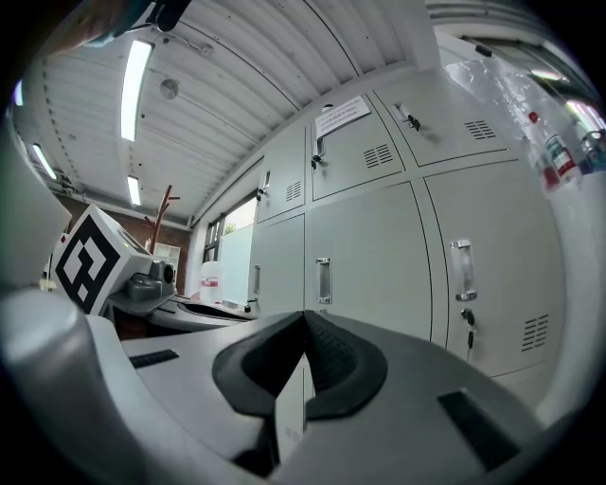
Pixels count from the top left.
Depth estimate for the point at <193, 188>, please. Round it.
Looks like 2.5 metres.

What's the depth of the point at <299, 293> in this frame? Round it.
0.4 metres or so.

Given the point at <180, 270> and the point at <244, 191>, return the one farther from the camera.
Looks like the point at <180, 270>.

